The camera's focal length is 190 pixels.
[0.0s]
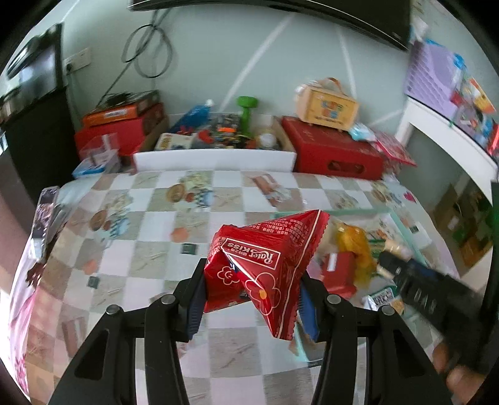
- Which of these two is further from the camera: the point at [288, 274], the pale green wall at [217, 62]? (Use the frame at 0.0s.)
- The pale green wall at [217, 62] is deeper.
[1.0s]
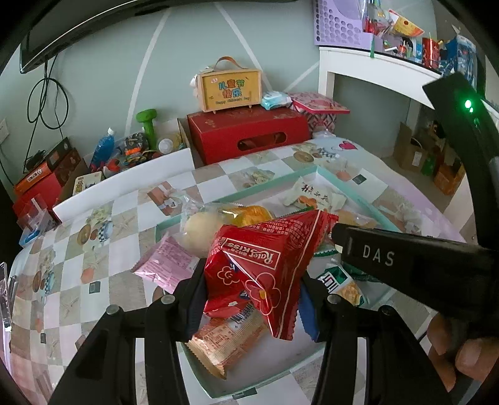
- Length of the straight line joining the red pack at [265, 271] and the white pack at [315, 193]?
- Around 23.0 cm, point to point.
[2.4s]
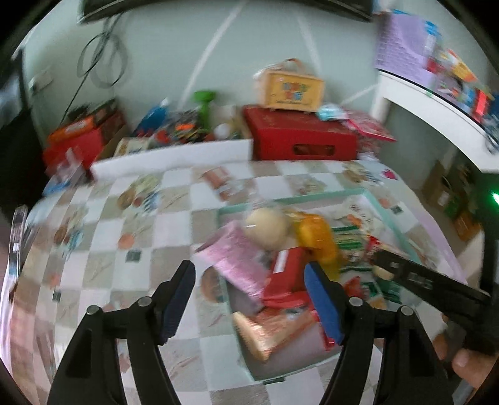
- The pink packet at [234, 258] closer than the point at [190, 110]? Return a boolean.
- true
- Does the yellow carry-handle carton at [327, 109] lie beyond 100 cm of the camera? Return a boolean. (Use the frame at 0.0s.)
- false
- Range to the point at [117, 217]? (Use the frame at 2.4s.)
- It's about 28.9 cm away.
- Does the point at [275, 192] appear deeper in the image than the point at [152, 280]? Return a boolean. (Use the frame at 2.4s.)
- true
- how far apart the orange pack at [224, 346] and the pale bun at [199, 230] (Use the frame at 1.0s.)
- Roughly 13.3 cm.
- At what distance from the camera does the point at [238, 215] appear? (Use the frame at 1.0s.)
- I'd estimate 23.3 cm.
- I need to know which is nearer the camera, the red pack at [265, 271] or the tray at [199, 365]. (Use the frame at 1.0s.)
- Going with the red pack.
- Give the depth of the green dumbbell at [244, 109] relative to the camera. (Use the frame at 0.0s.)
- The green dumbbell at [244, 109] sits about 59.8 cm away.
